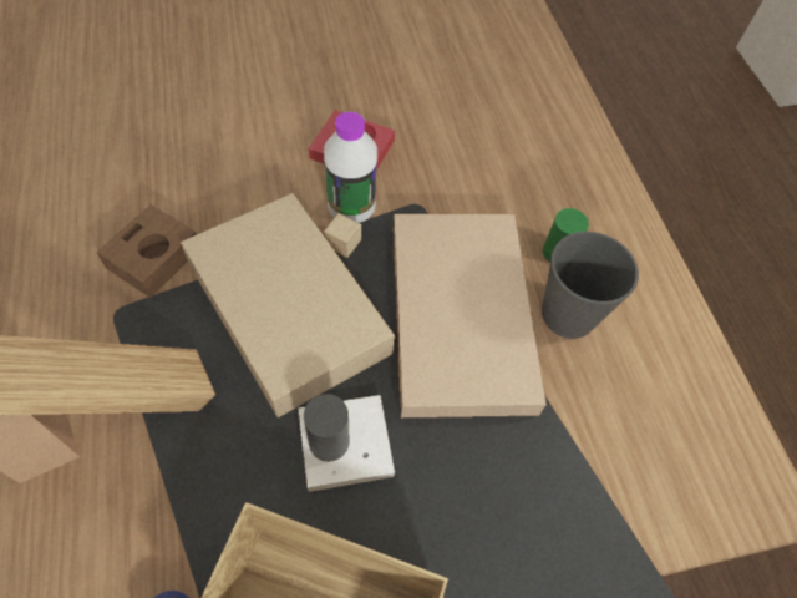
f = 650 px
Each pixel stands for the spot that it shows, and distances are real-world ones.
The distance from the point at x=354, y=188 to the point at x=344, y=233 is 0.05 m.
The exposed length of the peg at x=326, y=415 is 0.07 m.
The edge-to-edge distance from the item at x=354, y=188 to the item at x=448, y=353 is 0.03 m.
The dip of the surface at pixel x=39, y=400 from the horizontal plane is 90 degrees.
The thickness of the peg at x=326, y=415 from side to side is 0.04 m.
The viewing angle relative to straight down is 31 degrees.
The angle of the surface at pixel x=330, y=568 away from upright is 90 degrees.
